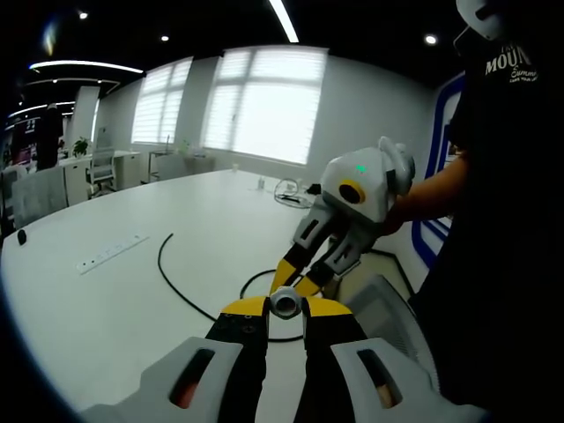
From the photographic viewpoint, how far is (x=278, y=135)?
2336 millimetres

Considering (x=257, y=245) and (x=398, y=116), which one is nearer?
(x=257, y=245)

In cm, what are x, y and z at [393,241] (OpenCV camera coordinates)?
(154.0, 39.7, 230.0)

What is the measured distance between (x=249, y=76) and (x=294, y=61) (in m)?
0.69

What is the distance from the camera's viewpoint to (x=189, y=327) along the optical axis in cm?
27.8

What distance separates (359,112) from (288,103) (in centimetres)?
92.7

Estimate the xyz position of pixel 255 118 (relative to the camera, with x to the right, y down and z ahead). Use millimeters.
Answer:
(-417, -1320, 2337)

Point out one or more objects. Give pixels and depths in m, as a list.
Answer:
- gland (284,301): 0.122 m

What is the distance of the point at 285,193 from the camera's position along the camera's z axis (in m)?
1.39

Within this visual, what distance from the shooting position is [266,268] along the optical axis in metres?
0.53

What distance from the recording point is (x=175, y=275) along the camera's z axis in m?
0.40

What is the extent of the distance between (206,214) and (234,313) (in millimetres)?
786

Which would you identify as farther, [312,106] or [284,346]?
[312,106]

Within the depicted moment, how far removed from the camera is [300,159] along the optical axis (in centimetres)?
235.8

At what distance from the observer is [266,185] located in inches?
63.61

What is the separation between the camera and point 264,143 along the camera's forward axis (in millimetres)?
2409

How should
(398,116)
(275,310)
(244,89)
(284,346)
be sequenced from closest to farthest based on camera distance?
(275,310), (284,346), (398,116), (244,89)
